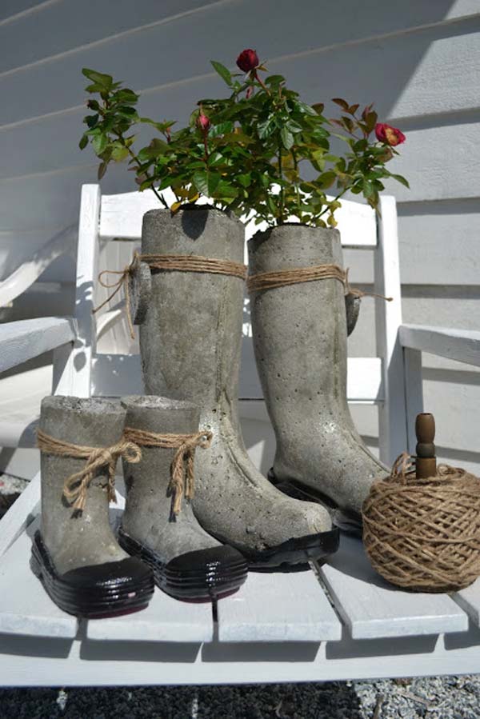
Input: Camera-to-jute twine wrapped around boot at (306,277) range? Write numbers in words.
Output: One thousand one hundred millimetres.
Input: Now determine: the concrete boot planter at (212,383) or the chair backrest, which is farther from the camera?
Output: The chair backrest.
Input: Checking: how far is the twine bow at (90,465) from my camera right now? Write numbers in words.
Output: Eight hundred sixty-eight millimetres.
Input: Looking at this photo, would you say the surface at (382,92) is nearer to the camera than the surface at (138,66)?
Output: Yep.
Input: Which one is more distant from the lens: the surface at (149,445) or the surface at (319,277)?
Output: The surface at (319,277).
